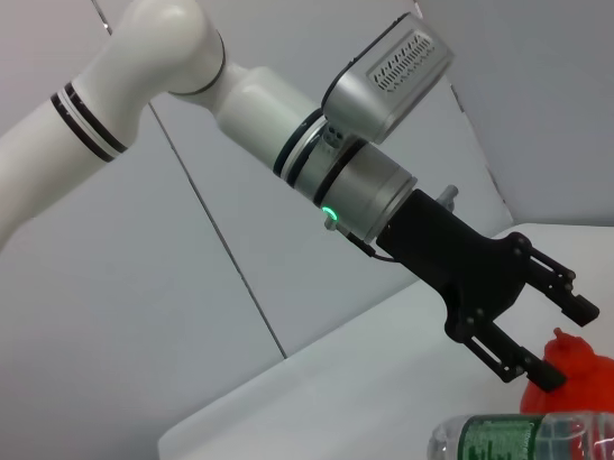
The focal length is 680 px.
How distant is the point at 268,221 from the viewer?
0.919 metres

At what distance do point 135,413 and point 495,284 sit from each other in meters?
0.596

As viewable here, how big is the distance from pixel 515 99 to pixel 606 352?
0.417 metres

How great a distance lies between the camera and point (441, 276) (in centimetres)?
45.6

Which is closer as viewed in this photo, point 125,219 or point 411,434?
point 411,434

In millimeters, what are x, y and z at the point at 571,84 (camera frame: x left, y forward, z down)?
(-304, 779, -167)

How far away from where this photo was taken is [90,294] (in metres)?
0.867

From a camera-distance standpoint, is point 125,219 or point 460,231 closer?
point 460,231

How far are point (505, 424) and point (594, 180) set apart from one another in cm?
49.3

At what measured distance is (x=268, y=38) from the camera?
908mm

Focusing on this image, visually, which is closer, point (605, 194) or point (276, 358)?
point (605, 194)

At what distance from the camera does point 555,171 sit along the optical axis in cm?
86.9

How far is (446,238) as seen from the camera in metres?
0.453

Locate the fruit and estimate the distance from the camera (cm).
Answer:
(585, 387), 44.5 cm

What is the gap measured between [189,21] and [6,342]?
0.564m

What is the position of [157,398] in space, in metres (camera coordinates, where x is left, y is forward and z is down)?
(0.194, 0.896, 0.221)

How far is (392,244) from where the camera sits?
465 mm

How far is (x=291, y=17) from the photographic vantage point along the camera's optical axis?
0.915 metres
